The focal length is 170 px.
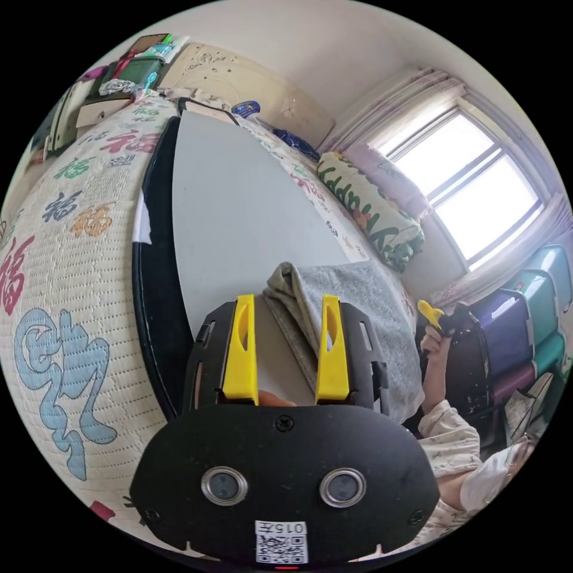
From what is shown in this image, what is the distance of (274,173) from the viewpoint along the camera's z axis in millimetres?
665

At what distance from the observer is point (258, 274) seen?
311 millimetres

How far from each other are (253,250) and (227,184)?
250 millimetres

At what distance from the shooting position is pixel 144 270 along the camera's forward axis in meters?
0.18

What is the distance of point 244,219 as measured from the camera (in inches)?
14.34

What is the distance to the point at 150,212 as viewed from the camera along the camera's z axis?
0.717 ft

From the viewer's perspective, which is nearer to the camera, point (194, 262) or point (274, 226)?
point (194, 262)

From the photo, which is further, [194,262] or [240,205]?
[240,205]

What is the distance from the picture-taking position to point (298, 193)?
0.70m

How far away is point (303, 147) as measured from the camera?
183.6 cm

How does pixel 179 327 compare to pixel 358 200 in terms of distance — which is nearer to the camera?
pixel 179 327

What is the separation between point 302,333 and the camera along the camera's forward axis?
0.28 metres

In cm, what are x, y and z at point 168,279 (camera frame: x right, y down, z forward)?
(-17.5, -1.9, 20.3)

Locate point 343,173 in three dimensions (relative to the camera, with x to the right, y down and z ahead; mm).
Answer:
(501, -1113, 1290)

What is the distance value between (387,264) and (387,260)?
120 mm

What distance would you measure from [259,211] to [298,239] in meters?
0.14

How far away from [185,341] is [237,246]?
0.20m

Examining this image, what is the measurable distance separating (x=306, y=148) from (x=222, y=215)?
2.48 meters

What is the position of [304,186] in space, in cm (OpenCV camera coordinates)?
(8.1, -60.5, 84.6)

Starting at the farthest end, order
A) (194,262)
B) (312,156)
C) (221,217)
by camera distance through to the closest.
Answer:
(312,156) → (221,217) → (194,262)

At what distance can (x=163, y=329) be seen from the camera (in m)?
0.17

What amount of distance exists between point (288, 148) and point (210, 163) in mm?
1611

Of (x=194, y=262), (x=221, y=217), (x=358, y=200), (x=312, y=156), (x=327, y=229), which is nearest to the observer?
(x=194, y=262)
